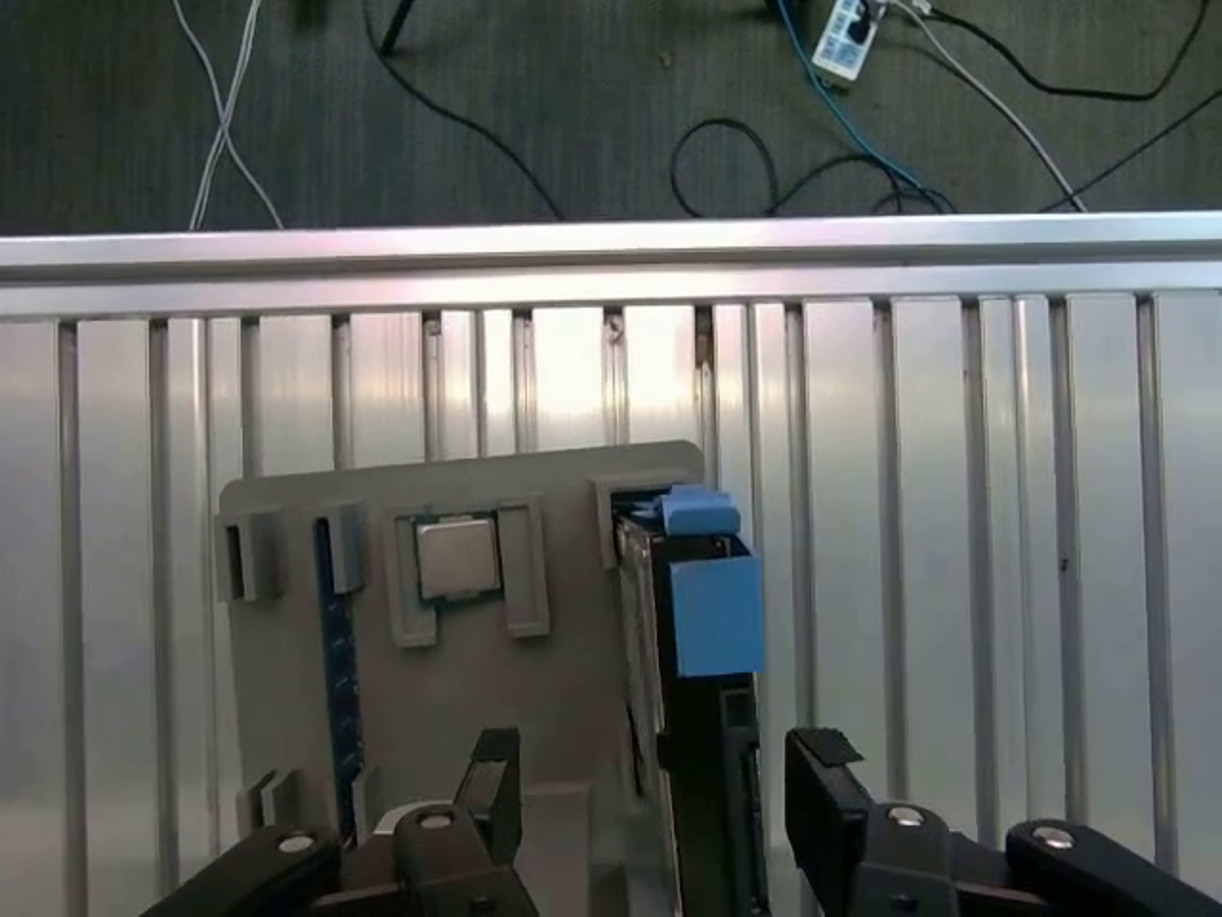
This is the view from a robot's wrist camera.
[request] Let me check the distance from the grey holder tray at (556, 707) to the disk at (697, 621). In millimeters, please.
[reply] 168 mm.
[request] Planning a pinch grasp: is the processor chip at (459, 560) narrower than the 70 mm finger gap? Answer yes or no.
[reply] Yes.
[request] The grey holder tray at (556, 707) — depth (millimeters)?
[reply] 321 mm.
